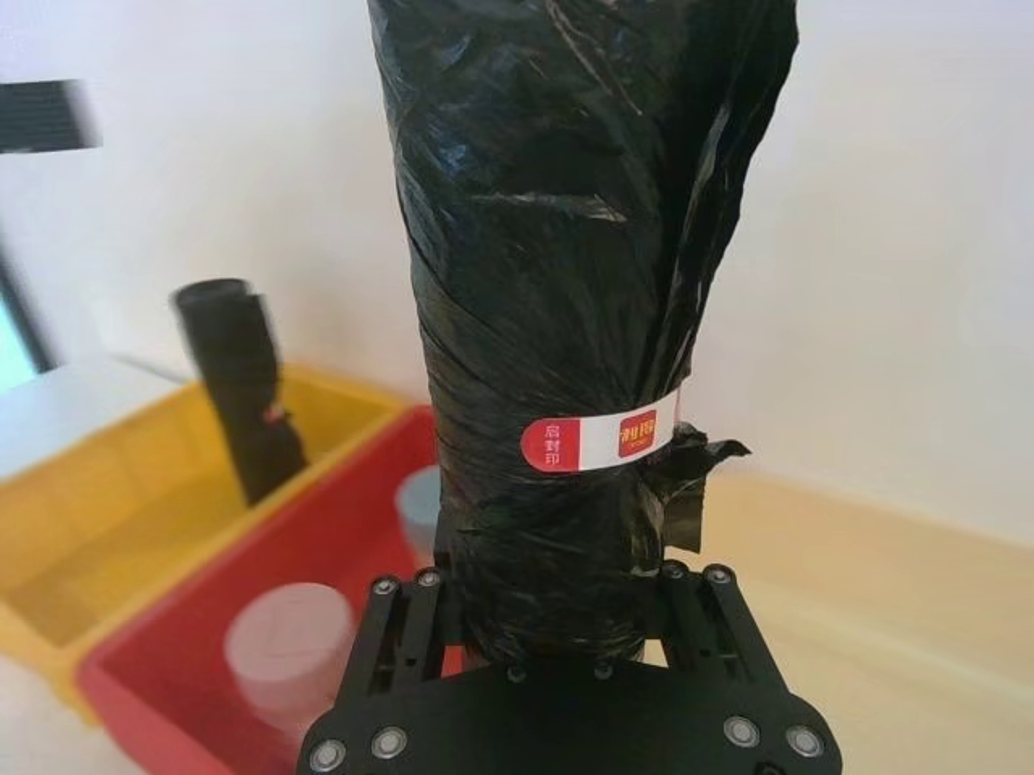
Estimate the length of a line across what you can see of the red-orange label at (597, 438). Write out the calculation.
True size ≈ 2.7 cm
Edges: (522, 455), (674, 422)
Size in pixels = √((674 − 522)² + (455 − 422)²) = 156 px
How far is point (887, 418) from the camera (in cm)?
28.5
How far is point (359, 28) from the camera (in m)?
0.329
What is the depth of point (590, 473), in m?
0.103
